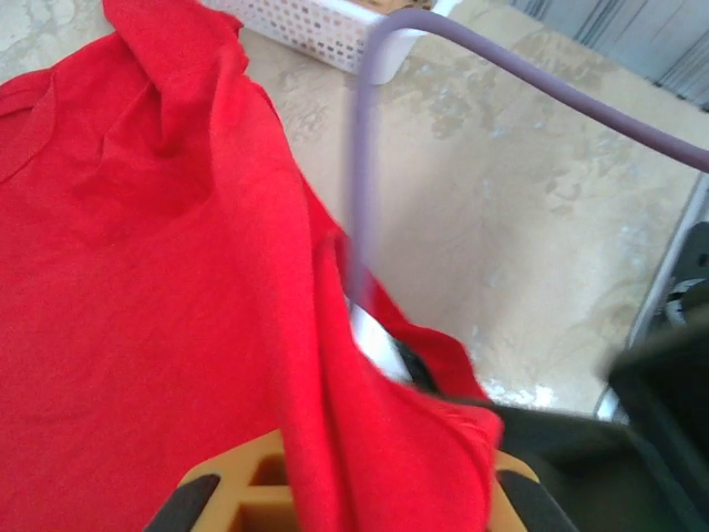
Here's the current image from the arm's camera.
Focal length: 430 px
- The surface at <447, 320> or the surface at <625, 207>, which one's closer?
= surface at <447, 320>
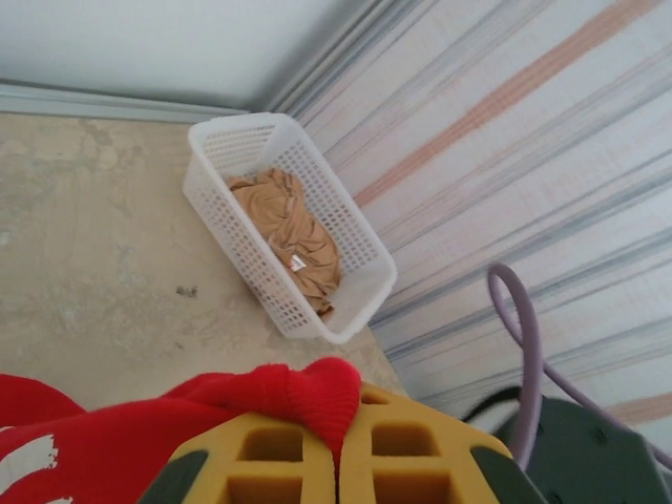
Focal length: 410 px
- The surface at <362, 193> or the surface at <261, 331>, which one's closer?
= surface at <261, 331>
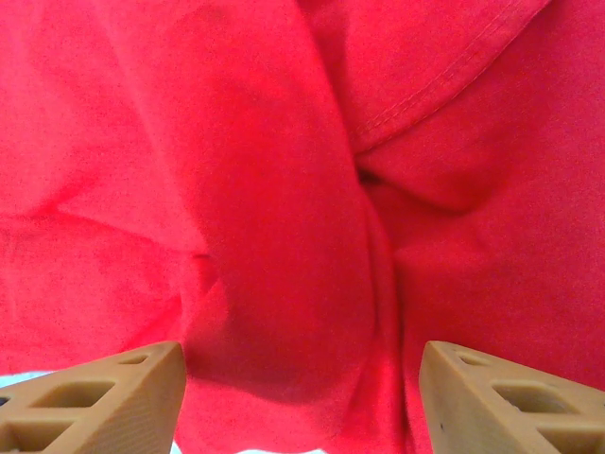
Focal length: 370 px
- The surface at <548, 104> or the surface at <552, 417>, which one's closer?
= surface at <552, 417>
